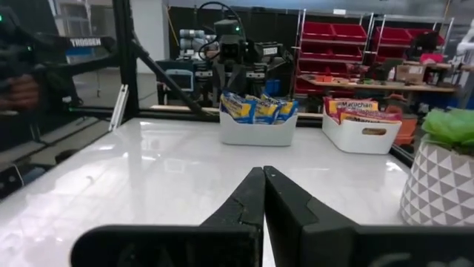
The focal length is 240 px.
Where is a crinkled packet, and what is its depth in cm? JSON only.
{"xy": [238, 106], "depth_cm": 56.4}
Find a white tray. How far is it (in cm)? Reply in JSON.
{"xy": [250, 134], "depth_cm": 58.3}
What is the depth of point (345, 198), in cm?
40.2
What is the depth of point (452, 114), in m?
0.323
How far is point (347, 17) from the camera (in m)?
4.224
